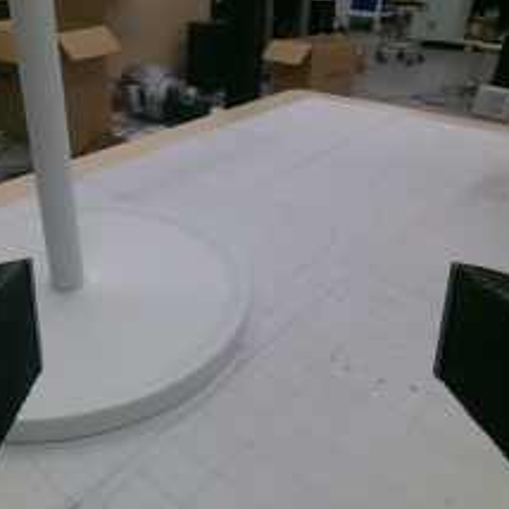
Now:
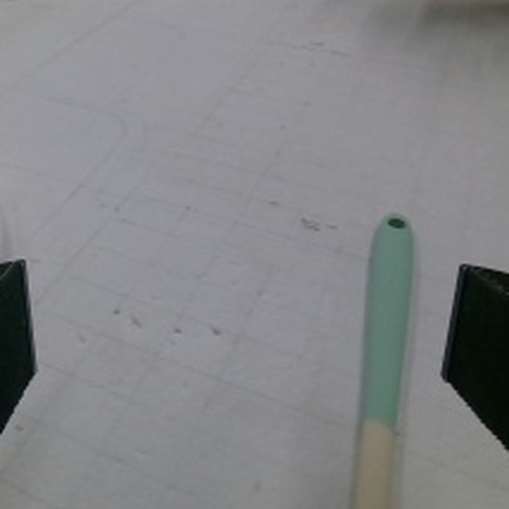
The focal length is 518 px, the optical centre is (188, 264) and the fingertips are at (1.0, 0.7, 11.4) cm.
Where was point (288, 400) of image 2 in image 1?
[475, 448]
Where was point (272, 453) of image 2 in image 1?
[461, 480]
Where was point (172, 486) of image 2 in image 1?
[378, 481]
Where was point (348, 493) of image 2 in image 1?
out of view
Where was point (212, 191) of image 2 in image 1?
[410, 291]
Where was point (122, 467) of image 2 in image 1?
[339, 459]
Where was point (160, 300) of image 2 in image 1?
[367, 358]
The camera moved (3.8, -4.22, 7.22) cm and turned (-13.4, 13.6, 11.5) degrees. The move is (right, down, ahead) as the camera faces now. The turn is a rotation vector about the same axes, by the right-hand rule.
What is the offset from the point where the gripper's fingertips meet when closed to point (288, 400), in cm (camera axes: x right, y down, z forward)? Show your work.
In image 1: (475, 448)
Lens distortion: small
With the camera's turn undone = (475, 448) rotated by (13.4, -13.6, -11.5) degrees = (338, 269)
Shift in y = 269 - 400 = -131 px
Pixels from centre = 269 - 264 = 5 px
Depth = (focal length * move down - pixels from centre * move ahead) / shift = (518 * (-4.22) - 5 * 7.22) / (-131) = (-2185.96 - 36.1) / (-131) = -2222.06 / (-131) = 17.0 cm
Right of the camera = (x - centre x) * depth / focal length = (288 - 188) * 17.0 / 518 = 3.3 cm
Down from the camera = (y - centre y) * depth / focal length = (400 - 264) * 17.0 / 518 = 4.5 cm
From the fingertips = (right, down, depth) - fingertips = (3.3, 4.5, 17.0) - (1.0, 0.7, 11.4) = (2.3, 3.8, 5.6) cm
If I closed now, would that point be between the fingertips? no
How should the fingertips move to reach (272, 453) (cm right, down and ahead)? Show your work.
In image 1: (461, 480)
Lens distortion: small
With the camera's turn undone = (461, 480) rotated by (13.4, -13.6, -11.5) degrees = (330, 298)
Shift in y = 298 - 453 = -155 px
Pixels from centre = 298 - 264 = 34 px
Depth = (focal length * move down - pixels from centre * move ahead) / shift = (518 * (-4.22) - 34 * 7.22) / (-155) = (-2185.96 - 245.48) / (-155) = -2431.44 / (-155) = 15.7 cm
Right of the camera = (x - centre x) * depth / focal length = (272 - 188) * 15.7 / 518 = 2.5 cm
Down from the camera = (y - centre y) * depth / focal length = (453 - 264) * 15.7 / 518 = 5.7 cm
From the fingertips = (right, down, depth) - fingertips = (2.5, 5.7, 15.7) - (1.0, 0.7, 11.4) = (1.5, 5.0, 4.3) cm
If I closed now, would that point be between the fingertips? no
